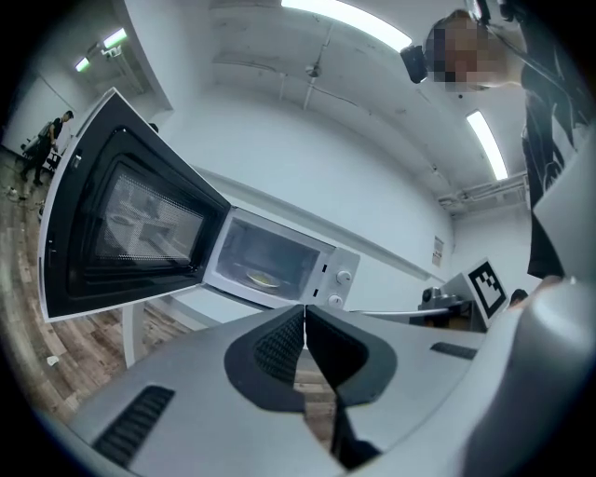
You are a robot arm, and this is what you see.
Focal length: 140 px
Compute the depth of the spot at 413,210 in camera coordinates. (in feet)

around 6.6 feet

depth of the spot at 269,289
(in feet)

around 1.3 feet

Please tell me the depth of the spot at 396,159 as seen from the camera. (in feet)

around 6.6 feet

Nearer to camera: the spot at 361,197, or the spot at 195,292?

the spot at 195,292

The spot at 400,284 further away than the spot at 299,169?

yes

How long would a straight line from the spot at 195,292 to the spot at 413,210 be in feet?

around 9.5 feet

